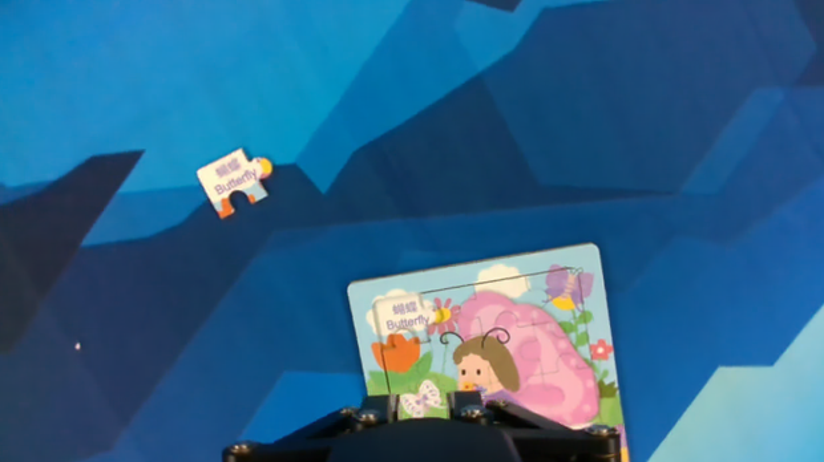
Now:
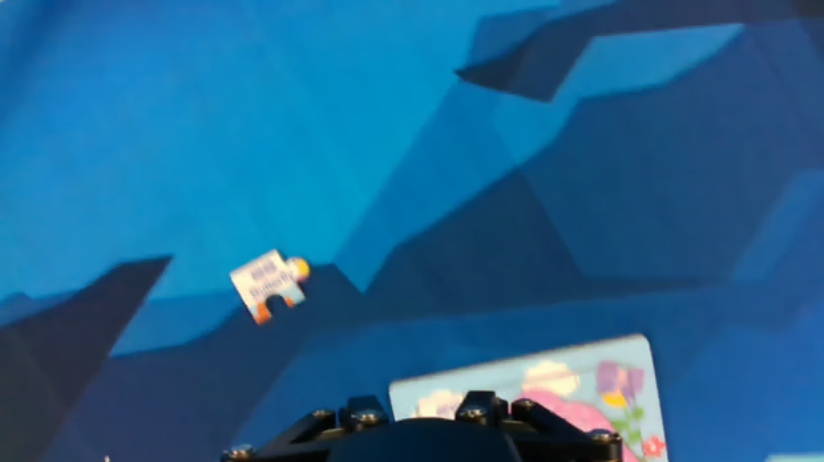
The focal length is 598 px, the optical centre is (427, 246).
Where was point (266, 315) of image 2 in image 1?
[229, 210]
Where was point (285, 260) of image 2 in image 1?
[249, 159]
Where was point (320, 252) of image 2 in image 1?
[284, 153]
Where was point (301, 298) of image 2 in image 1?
[263, 195]
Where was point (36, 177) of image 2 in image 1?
[15, 71]
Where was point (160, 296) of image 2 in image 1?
[129, 190]
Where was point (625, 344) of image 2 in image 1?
[575, 250]
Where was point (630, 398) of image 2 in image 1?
[578, 302]
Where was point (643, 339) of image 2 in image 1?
[594, 246]
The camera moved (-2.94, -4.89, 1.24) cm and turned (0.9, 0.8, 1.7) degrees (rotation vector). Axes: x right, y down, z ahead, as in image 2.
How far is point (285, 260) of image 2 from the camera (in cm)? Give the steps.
Match in image 1: (249, 159)
Lens distortion: small
With the camera's turn undone = (249, 159) rotated by (-0.9, -0.8, -1.7) degrees = (238, 174)
Shift in y = 174 - 260 = -86 px
Pixels from centre = 174 - 246 = -72 px
Depth = (focal length × move down - pixels from centre × move ahead) / shift = (598 × (-4.89) - (-72) × 1.24) / (-86) = (-2924.22 - (-89.28)) / (-86) = -2834.94 / (-86) = 33.0 cm
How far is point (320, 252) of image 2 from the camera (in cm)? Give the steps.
Match in image 1: (284, 153)
Lens distortion: small
With the camera's turn undone = (284, 153) rotated by (-0.9, -0.8, -1.7) degrees = (273, 167)
Shift in y = 167 - 252 = -85 px
Pixels from centre = 167 - 246 = -79 px
Depth = (focal length × move down - pixels from centre × move ahead) / shift = (598 × (-4.89) - (-79) × 1.24) / (-85) = (-2924.22 - (-97.96)) / (-85) = -2826.26 / (-85) = 33.3 cm
